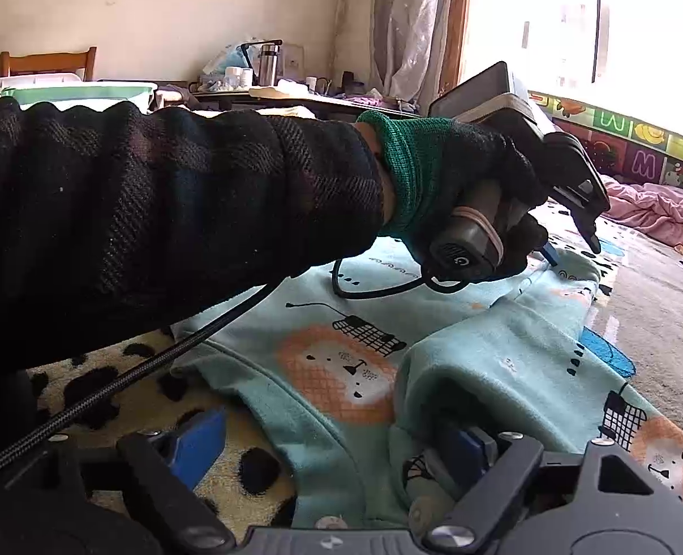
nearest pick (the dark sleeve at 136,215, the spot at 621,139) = dark sleeve at 136,215
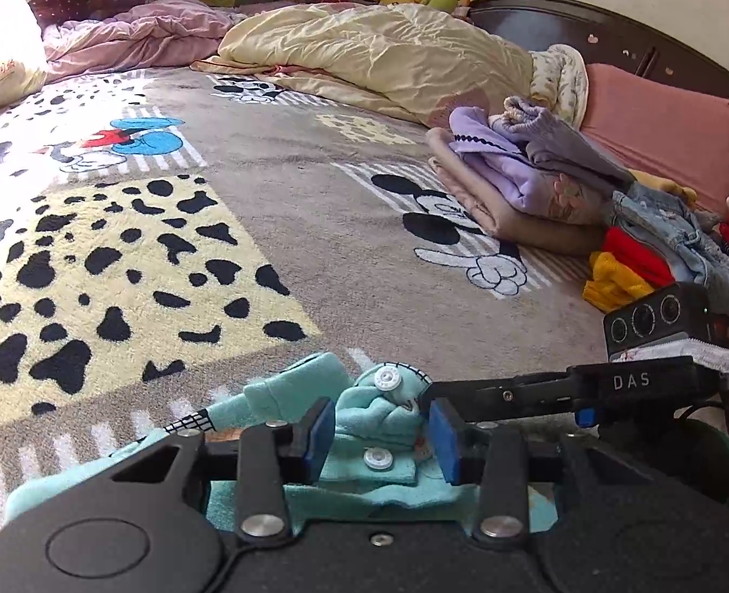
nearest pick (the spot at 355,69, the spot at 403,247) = spot at 403,247
